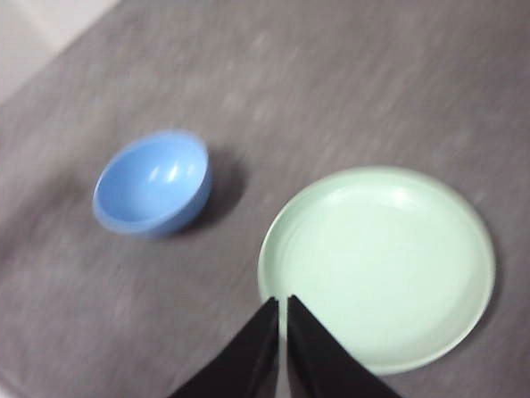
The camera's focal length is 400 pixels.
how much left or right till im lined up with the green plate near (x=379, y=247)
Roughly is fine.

9 cm right

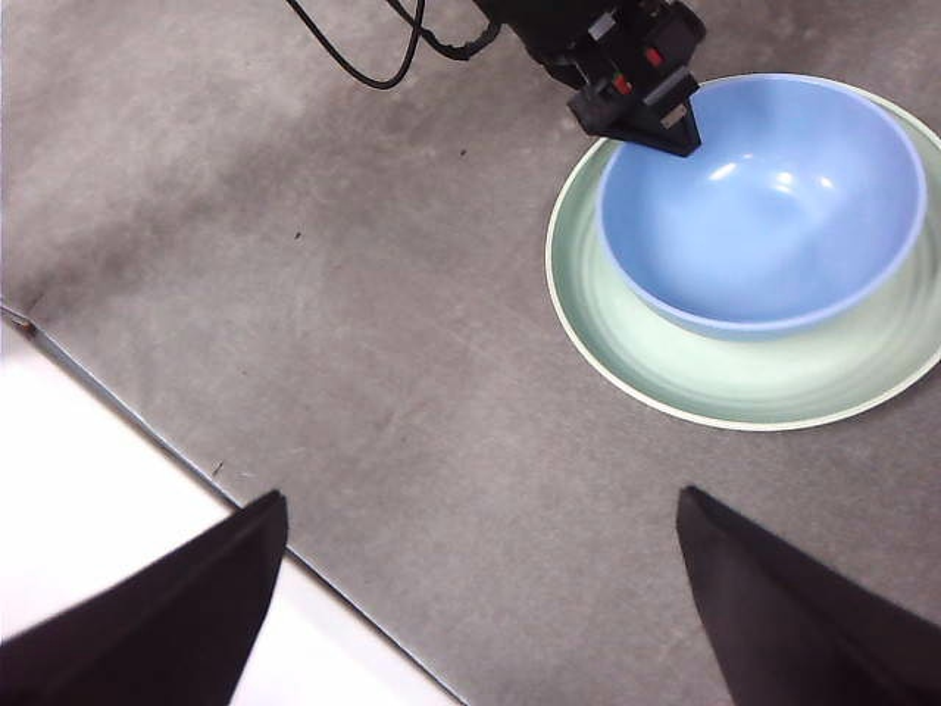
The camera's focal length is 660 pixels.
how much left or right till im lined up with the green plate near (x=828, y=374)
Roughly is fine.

16 cm right

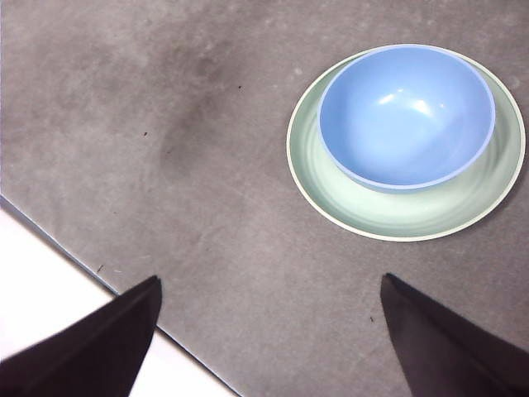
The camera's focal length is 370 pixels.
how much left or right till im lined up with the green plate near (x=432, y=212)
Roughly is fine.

14 cm right

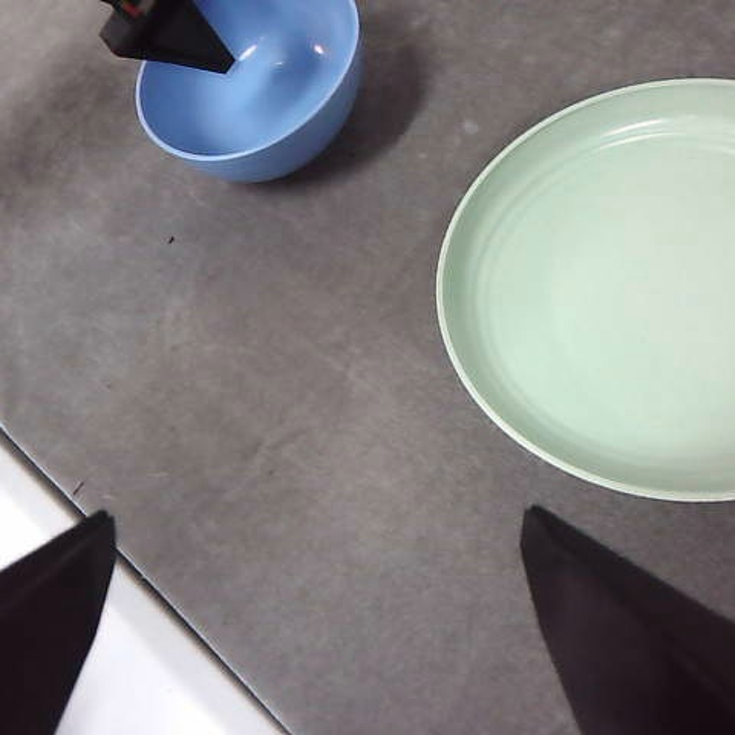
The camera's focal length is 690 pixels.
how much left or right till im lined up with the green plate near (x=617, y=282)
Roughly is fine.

14 cm right

